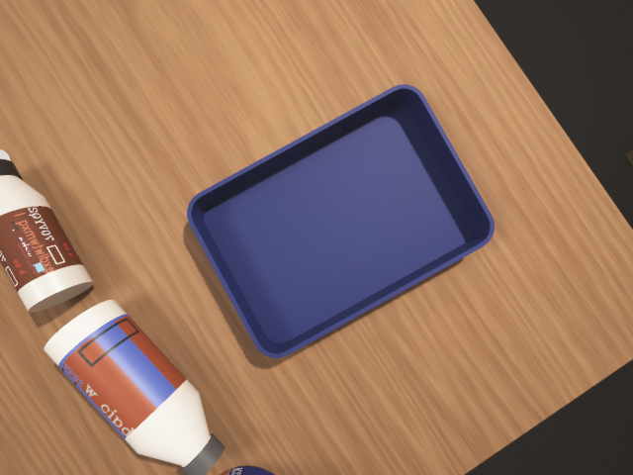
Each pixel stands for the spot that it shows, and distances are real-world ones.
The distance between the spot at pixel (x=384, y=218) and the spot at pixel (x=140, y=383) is 0.213 m.
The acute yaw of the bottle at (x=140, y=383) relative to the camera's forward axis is 43 deg.
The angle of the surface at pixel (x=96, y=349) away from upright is 66 deg.
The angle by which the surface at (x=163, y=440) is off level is 27 deg.
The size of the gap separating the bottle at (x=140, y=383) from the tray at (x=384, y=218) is 0.058 m.
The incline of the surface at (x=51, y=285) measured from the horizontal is 28 deg.
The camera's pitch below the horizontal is 88 deg.
